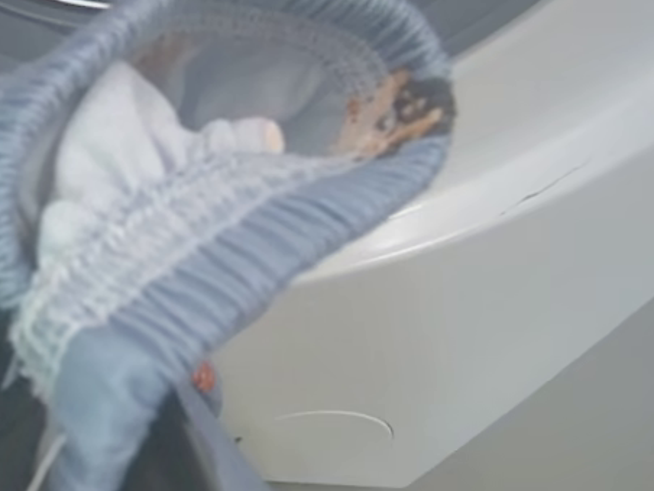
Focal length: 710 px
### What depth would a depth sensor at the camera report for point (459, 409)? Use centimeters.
49.6 cm

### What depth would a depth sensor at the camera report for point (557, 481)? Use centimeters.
65.9 cm

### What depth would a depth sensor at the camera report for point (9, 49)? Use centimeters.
23.7 cm

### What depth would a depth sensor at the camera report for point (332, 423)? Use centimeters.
48.2 cm

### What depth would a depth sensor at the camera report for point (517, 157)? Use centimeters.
32.7 cm

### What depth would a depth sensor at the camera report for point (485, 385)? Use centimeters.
47.7 cm

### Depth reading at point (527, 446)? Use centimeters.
66.8 cm

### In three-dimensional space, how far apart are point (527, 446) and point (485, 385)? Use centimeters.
21.6 cm

